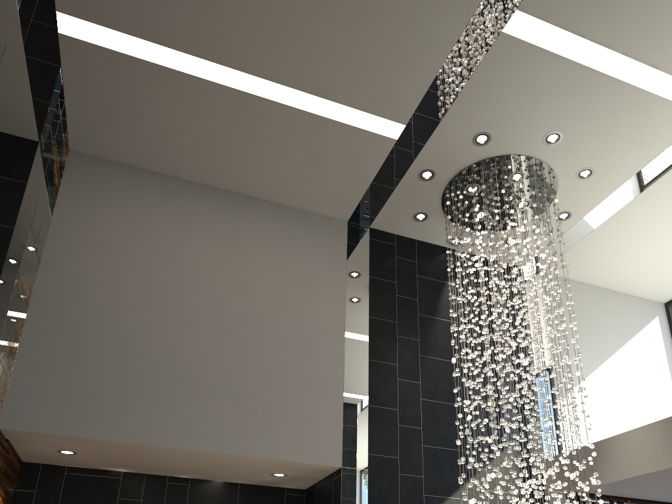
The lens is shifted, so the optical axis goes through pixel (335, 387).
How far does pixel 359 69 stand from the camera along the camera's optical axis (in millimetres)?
5104

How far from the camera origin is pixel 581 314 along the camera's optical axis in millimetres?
7991

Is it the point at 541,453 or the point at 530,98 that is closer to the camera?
the point at 541,453

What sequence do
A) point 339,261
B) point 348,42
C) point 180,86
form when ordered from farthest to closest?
point 339,261
point 180,86
point 348,42

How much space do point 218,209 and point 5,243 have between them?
221 cm

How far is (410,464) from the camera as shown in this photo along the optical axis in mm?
6226

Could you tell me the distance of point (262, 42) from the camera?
488 cm

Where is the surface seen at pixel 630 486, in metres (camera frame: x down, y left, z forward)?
(1.12, -3.34, 6.42)

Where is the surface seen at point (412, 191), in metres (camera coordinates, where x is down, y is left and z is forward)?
(-2.27, -0.89, 6.56)

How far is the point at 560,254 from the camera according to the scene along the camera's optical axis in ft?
20.4

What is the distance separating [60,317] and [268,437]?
2.32 metres

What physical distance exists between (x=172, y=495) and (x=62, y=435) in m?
1.71

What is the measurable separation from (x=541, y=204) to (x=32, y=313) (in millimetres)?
5270

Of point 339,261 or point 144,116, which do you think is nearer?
point 144,116

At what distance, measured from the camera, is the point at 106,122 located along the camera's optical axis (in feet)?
18.8

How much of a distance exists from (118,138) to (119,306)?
5.94 ft

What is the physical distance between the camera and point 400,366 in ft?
21.7

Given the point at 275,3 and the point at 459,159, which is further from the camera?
the point at 459,159

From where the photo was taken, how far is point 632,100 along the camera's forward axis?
5332 millimetres

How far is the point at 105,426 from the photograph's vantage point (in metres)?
5.25

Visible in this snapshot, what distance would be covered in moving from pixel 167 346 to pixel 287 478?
6.56 feet

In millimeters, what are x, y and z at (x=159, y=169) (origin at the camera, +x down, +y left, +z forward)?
(-2444, 1972, 6334)

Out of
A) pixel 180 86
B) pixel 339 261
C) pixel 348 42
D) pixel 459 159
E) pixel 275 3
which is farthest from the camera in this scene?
pixel 339 261
